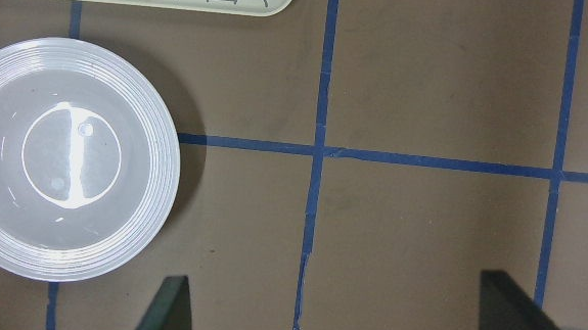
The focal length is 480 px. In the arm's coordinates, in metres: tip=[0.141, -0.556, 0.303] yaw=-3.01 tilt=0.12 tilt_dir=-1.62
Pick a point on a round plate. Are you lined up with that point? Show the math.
Round plate: pixel (75, 163)
Where the gripper would land: (304, 173)
Offset right in the picture ≈ -0.220 m
Offset up in the picture ≈ 0.015 m
Picture right, in the arm's axes = (cos(yaw), sin(yaw)) = (cos(-3.01), sin(-3.01)) = (-0.991, -0.131)
Picture up, in the arm's axes = (-sin(yaw), cos(yaw)) = (0.131, -0.991)
Move = offset right × picture right + offset up × picture up = -0.220 × (-0.991, -0.131) + 0.015 × (0.131, -0.991) = (0.220, 0.014) m
Goal = tip + move = (0.141, -0.556) + (0.220, 0.014) = (0.361, -0.542) m
Distance to move = √(0.220² + 0.014²) = 0.220 m
Lined up (within 0.02 m)? 0.220 ≥ 0.02, so no
